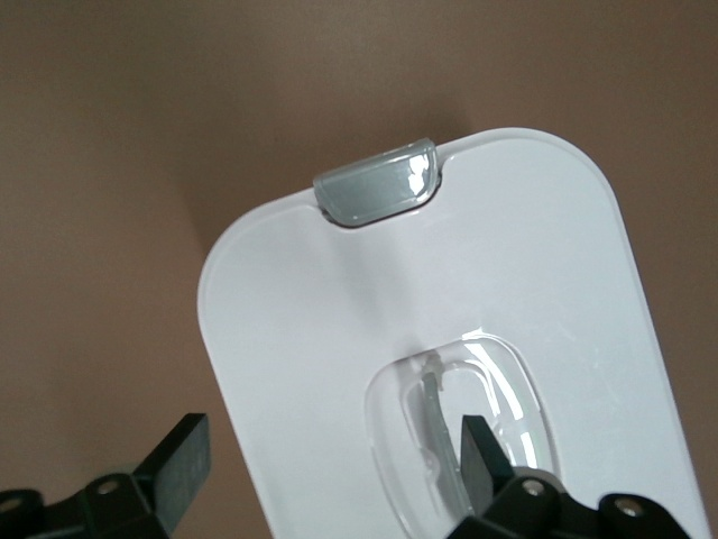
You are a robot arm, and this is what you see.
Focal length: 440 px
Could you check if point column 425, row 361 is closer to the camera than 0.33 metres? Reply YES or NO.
YES
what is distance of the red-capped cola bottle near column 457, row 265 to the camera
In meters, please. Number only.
Not in frame
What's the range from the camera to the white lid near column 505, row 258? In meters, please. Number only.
0.229
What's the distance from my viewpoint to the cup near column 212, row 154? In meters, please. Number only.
Not in frame
